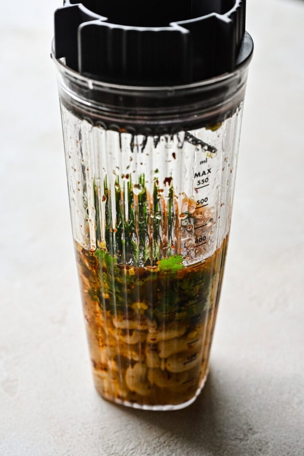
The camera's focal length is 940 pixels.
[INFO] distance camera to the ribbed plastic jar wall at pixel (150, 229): 47 cm
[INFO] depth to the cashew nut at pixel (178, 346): 51 cm
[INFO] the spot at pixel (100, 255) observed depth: 48 cm
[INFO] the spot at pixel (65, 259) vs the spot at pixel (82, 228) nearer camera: the spot at pixel (82, 228)
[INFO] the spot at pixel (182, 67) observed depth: 42 cm
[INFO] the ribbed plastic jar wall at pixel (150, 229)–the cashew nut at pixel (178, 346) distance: 8 cm
